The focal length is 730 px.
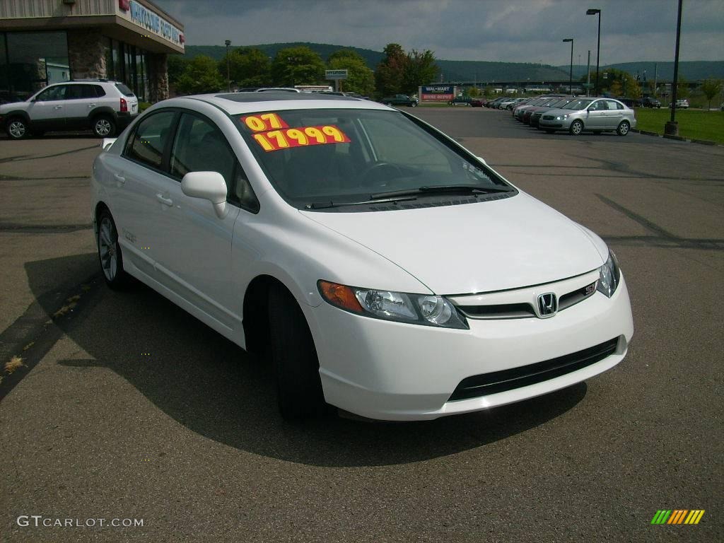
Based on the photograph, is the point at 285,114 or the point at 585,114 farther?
the point at 585,114

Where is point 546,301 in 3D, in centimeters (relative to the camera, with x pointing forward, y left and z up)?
(323, -81, -13)

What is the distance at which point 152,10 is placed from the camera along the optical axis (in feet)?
115

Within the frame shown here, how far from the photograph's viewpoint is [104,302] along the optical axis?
5.59 m

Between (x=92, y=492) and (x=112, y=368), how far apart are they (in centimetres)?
141

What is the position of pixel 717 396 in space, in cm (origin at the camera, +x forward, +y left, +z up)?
(392, -191, -67)

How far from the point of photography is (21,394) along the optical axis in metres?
3.94

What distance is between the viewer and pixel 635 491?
9.91 feet

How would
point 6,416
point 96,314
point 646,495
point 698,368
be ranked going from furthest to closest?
point 96,314 → point 698,368 → point 6,416 → point 646,495

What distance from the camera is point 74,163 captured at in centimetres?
1519

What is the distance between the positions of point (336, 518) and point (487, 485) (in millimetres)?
671

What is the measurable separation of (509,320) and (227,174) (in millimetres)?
1849

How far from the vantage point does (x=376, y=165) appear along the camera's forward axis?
4297mm

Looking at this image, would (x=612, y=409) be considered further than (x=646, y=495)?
Yes

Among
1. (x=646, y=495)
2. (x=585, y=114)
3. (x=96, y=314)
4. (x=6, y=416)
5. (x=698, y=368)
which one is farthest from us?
(x=585, y=114)

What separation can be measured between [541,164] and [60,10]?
2116 centimetres

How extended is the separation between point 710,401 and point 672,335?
1128mm

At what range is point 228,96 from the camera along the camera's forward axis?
493 cm

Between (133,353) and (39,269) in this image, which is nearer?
(133,353)

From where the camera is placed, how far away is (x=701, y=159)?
19.0m

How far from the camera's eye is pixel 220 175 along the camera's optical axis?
3.83 meters

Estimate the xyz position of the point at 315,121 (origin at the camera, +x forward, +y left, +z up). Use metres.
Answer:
(4.42, 0.28, 0.90)

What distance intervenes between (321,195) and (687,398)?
2.23 meters
